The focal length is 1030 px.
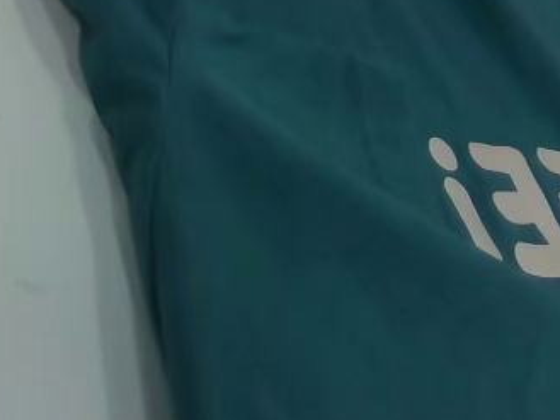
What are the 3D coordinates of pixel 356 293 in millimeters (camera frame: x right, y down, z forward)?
(19, 21, 262)

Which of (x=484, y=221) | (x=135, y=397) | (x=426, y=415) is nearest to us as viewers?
(x=135, y=397)

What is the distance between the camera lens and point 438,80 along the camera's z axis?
378mm

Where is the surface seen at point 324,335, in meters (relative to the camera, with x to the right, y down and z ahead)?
(0.011, 0.030, 0.249)

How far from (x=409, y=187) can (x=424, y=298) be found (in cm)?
6.4

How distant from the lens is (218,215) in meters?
0.254

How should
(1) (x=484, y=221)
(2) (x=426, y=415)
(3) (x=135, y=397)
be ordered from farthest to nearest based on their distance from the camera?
(1) (x=484, y=221) > (2) (x=426, y=415) > (3) (x=135, y=397)

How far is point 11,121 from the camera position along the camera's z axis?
0.249 meters

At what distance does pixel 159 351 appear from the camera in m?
0.237

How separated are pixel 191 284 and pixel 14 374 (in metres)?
0.048

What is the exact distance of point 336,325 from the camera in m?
0.253

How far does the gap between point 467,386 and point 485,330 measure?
19 millimetres

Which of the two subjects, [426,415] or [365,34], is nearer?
[426,415]

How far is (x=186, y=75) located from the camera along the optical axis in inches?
11.03

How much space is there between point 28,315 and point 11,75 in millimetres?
69

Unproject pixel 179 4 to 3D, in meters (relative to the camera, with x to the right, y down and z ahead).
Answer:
(-0.029, -0.059, 0.301)

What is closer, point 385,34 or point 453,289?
point 453,289

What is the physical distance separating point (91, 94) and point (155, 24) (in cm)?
3.2

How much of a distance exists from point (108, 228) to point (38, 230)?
1.9 centimetres

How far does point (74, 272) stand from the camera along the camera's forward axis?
0.769 feet

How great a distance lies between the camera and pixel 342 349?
251 millimetres

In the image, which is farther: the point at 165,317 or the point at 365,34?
the point at 365,34

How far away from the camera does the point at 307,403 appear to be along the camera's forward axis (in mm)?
235
